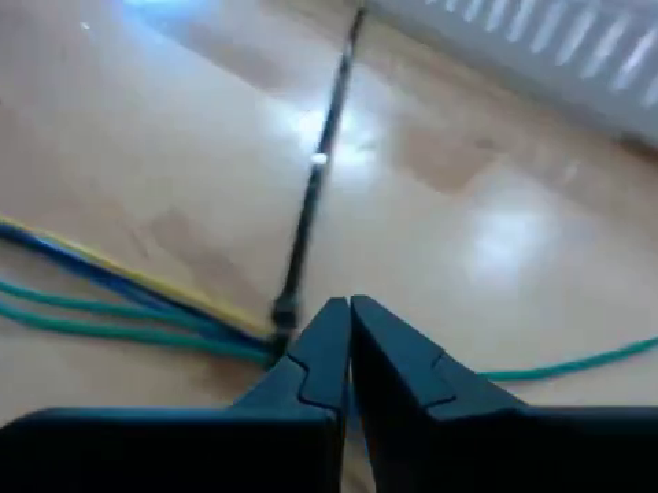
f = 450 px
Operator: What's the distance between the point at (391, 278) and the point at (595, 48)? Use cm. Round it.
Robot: About 15cm, straight-line.
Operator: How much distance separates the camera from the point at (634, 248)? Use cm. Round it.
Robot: 17cm from the camera.
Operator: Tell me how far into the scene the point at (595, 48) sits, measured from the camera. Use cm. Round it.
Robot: Estimated at 20cm.
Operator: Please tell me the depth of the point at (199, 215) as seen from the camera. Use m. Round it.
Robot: The camera is 0.15m from the point at (199, 215).
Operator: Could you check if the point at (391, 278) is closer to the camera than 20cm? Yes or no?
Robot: yes
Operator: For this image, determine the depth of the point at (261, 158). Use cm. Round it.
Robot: It's about 18cm away.
